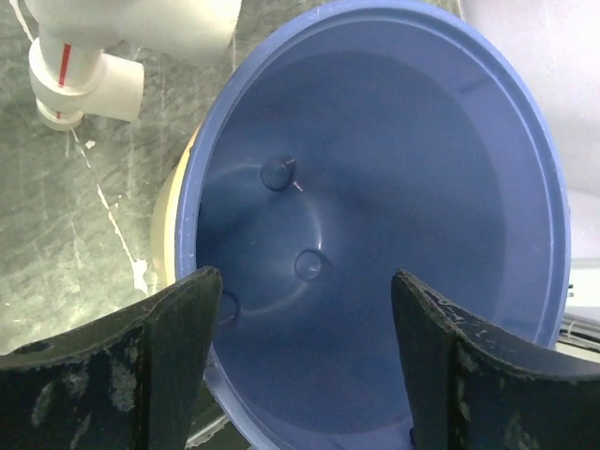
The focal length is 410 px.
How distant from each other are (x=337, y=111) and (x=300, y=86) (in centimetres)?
4.5

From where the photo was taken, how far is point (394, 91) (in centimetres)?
26.2

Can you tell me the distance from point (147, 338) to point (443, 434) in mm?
66

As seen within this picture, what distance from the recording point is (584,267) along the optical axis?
17.36 inches

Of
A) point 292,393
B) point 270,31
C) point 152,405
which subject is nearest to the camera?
point 152,405

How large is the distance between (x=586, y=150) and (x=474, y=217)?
479 mm

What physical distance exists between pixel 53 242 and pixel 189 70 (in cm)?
21.4

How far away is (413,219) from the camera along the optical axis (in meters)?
0.314

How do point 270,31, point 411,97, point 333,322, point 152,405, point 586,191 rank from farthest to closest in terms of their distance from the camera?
point 586,191, point 270,31, point 333,322, point 411,97, point 152,405

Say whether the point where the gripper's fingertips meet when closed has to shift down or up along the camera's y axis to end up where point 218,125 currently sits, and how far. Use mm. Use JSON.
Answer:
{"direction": "up", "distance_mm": 55}

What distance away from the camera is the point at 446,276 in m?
0.294

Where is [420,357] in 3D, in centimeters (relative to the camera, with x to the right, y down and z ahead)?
(3.1, 3.4, 10.1)

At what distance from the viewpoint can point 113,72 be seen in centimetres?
24.5

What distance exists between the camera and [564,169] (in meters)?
0.655

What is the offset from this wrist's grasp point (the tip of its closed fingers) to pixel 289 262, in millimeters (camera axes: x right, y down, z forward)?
(-10, 16, 224)

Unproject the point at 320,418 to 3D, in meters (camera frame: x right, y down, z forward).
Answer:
(0.011, 0.106, 0.220)

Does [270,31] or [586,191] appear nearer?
[270,31]

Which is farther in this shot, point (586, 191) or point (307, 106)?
point (586, 191)

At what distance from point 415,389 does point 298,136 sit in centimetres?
25.6

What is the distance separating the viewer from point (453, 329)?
86 mm

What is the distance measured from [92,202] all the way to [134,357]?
348 millimetres

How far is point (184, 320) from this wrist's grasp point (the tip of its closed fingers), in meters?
0.050

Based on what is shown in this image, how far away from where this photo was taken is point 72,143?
0.378 m

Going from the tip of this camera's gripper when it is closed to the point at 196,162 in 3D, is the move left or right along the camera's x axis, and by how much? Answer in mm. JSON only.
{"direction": "left", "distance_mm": 37}

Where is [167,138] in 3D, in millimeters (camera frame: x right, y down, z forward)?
(-135, -89, 421)

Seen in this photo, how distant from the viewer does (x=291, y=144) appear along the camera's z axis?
346 mm

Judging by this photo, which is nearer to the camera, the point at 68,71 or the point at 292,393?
the point at 68,71
